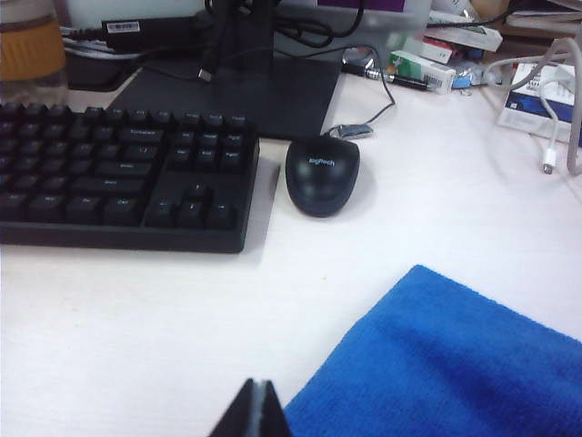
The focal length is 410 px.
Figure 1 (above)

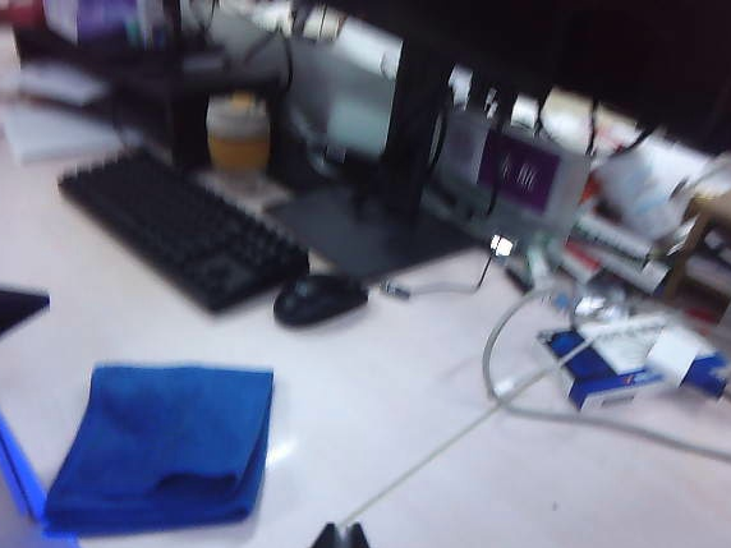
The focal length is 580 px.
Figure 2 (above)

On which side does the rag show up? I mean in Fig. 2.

left

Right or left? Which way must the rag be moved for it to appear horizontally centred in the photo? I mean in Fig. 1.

left

